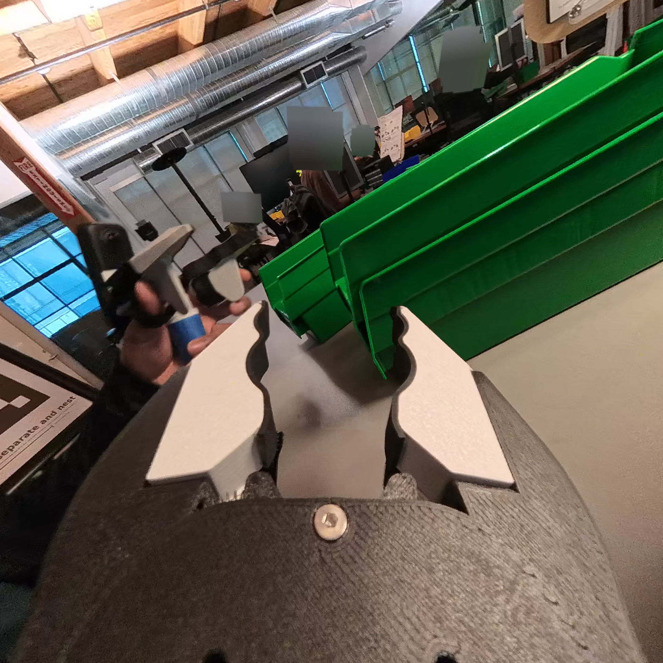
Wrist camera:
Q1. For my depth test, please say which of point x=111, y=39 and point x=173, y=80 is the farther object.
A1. point x=173, y=80

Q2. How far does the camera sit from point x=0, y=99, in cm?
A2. 319 centimetres

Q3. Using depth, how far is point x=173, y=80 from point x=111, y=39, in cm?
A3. 99 centimetres

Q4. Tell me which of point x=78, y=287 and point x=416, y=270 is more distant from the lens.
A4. point x=78, y=287

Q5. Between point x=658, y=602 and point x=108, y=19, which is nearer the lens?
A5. point x=658, y=602

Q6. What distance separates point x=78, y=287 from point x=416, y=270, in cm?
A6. 623 centimetres

